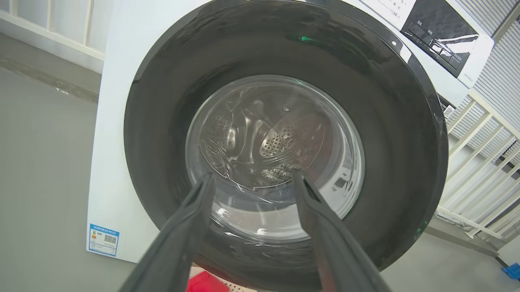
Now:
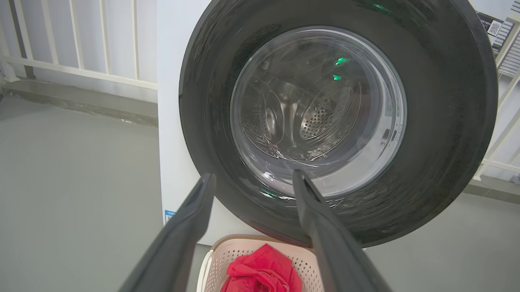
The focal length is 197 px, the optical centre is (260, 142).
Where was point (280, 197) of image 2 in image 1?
[228, 231]
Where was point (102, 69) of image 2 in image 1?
[42, 22]
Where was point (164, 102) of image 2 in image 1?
[108, 108]
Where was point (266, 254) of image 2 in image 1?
[204, 282]
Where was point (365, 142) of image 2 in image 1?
[321, 186]
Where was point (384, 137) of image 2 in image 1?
[339, 185]
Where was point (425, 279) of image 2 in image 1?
out of view
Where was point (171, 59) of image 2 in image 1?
[126, 61]
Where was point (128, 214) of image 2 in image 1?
[43, 216]
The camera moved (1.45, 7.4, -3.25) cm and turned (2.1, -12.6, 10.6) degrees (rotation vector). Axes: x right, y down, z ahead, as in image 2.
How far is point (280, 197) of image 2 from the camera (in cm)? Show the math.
In image 1: (228, 231)
Lens distortion: small
With the camera's turn undone = (228, 231) rotated by (-2.1, 12.6, -10.6) degrees = (289, 240)
Parallax in y = 240 − 197 = 43 px
Pixels from centre = 240 − 142 = 98 px
Depth = (focal length × move down − pixels from centre × move ahead) ÷ parallax = (197 × 7.4 − 98 × (-3.25)) ÷ 43 = (1457.8 − (-318.5)) ÷ 43 = 1776.3 ÷ 43 = 41.3 cm
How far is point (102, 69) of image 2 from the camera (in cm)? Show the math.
In image 1: (42, 22)
Lens distortion: too large to triangulate
Depth by eye ≈ 106.6 cm
